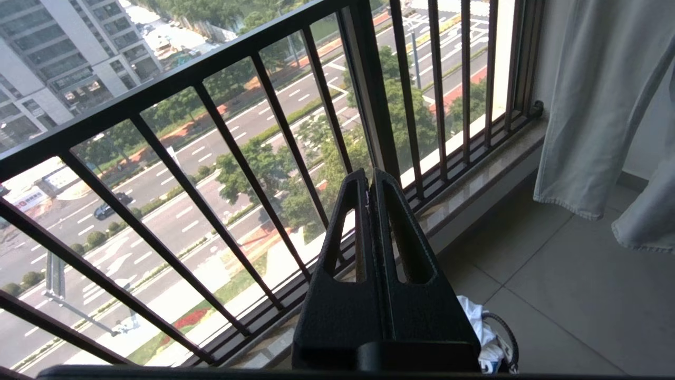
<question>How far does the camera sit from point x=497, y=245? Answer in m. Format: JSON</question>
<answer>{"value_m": 1.48}</answer>
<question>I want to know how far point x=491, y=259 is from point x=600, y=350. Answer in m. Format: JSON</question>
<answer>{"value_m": 0.46}</answer>
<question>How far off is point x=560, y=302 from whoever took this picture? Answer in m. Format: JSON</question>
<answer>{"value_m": 1.25}</answer>
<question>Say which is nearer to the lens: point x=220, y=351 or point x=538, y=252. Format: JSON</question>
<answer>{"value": "point x=220, y=351"}</answer>
